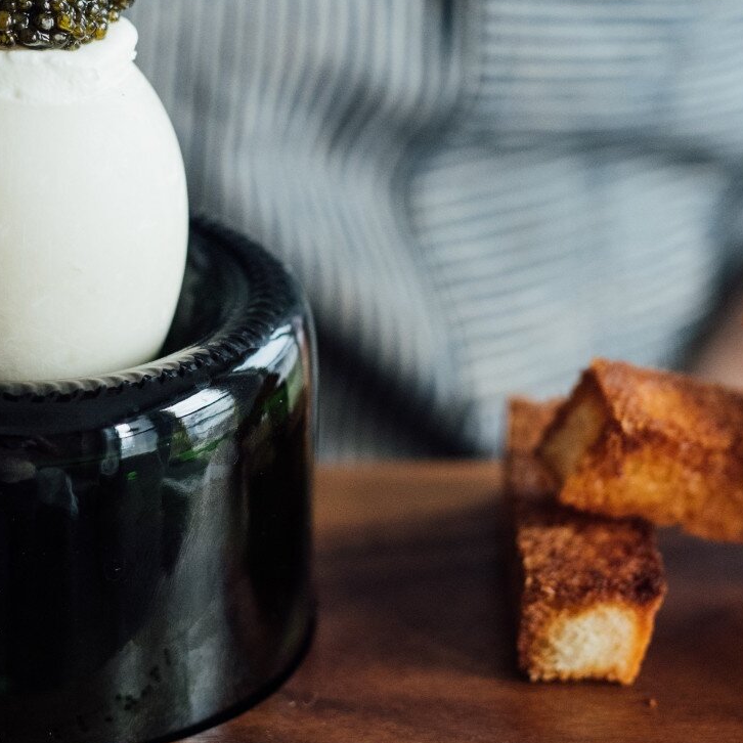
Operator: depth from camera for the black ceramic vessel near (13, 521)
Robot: 46.3cm
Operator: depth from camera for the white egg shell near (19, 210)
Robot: 46.9cm
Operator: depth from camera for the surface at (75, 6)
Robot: 47.1cm
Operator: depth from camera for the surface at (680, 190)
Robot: 68.2cm
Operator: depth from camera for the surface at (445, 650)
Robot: 51.3cm
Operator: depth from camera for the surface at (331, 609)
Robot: 52.5cm
